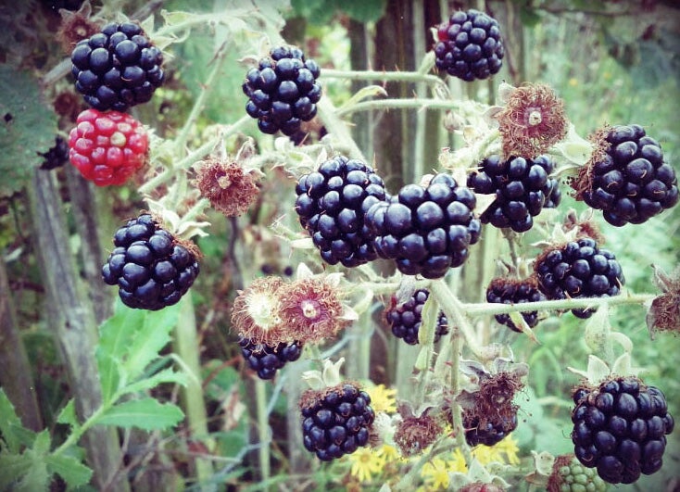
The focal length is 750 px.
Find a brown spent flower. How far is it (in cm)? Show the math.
Position in the image: (531, 120)
Edges: (509, 157), (549, 86)
Size in pixels = sqrt((549 - 509)**2 + (157 - 86)**2) = 81 px
Physical size ~ 1.6 cm
Distance = focal length * physical size / size in pixels = 750 * 1.6 / 81 = 14.8 cm
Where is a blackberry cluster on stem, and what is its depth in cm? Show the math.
Position in the image: (283, 91)
Edges: (270, 133), (295, 47)
Size in pixels = sqrt((295 - 270)**2 + (133 - 47)**2) = 90 px
Physical size ~ 2.0 cm
Distance = focal length * physical size / size in pixels = 750 * 2.0 / 90 = 16.7 cm
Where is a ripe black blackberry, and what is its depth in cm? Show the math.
Position in the image: (426, 227)
Edges: (374, 244), (473, 208)
Size in pixels = sqrt((473 - 374)**2 + (244 - 208)**2) = 105 px
Physical size ~ 1.8 cm
Distance = focal length * physical size / size in pixels = 750 * 1.8 / 105 = 12.9 cm
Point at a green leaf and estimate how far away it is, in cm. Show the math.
Position in the image: (142, 415)
Edges: (96, 419), (183, 414)
Size in pixels = sqrt((183 - 96)**2 + (419 - 414)**2) = 87 px
Physical size ~ 2.5 cm
Distance = focal length * physical size / size in pixels = 750 * 2.5 / 87 = 21.6 cm
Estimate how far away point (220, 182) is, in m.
0.163
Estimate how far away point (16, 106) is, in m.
0.204
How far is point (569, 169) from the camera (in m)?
0.157
